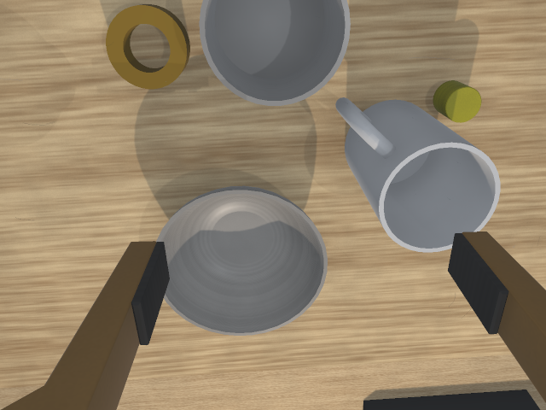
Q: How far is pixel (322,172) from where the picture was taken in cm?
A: Approximately 36.8 centimetres.
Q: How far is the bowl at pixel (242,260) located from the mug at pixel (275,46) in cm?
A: Approximately 18.8 centimetres.
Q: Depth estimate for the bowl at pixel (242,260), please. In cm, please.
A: Approximately 39.9 centimetres.
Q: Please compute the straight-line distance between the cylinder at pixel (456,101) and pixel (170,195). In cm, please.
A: Approximately 23.9 centimetres.
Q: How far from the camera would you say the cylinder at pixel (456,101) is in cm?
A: Approximately 32.0 centimetres.
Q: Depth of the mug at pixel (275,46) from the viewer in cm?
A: Approximately 31.8 centimetres.
